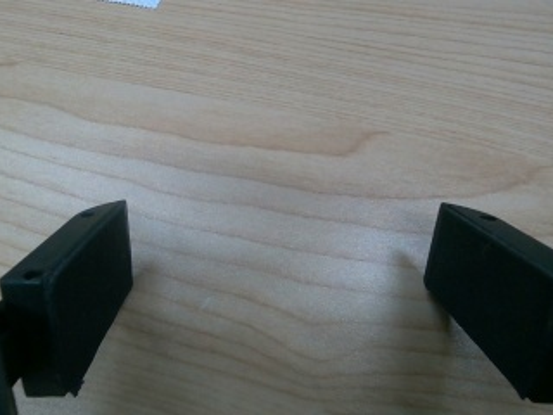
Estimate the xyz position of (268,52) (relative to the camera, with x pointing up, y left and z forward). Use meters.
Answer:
(0.072, 0.004, 0.176)

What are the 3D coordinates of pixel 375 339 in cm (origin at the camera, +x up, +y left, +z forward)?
(-4.6, -3.4, 13.3)

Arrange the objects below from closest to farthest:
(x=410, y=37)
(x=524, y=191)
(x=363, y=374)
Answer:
(x=363, y=374) < (x=524, y=191) < (x=410, y=37)

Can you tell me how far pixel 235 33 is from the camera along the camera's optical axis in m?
0.179

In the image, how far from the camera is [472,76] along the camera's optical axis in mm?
175

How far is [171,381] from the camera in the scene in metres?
0.125

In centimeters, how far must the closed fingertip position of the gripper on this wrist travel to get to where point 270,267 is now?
3.1

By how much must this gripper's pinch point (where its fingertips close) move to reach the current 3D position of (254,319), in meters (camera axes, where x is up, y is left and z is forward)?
(-0.033, 0.006, 0.020)

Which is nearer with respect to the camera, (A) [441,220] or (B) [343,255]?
(A) [441,220]

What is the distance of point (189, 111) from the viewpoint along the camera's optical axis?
0.162m

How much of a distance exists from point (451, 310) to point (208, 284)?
0.079 m

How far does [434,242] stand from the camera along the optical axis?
0.108 m

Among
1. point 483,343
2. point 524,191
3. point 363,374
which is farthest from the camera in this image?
point 524,191

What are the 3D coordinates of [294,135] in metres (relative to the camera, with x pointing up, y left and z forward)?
(0.030, -0.007, 0.160)

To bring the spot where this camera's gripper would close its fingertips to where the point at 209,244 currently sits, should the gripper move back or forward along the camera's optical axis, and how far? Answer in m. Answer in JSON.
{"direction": "forward", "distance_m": 0.029}

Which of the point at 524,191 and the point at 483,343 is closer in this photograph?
the point at 483,343

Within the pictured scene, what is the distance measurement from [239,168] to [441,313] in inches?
3.61

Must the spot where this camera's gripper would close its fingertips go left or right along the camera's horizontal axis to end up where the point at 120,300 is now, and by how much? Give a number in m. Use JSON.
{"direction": "left", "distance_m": 0.038}

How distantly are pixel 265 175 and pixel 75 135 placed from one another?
0.085 m

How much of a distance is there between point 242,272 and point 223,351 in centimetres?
2.8

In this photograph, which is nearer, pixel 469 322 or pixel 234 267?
pixel 469 322

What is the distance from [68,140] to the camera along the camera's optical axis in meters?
0.155

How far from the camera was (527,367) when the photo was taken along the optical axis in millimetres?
75

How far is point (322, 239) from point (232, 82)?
82 mm

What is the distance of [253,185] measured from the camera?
5.95 inches

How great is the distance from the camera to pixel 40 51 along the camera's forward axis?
0.172 metres
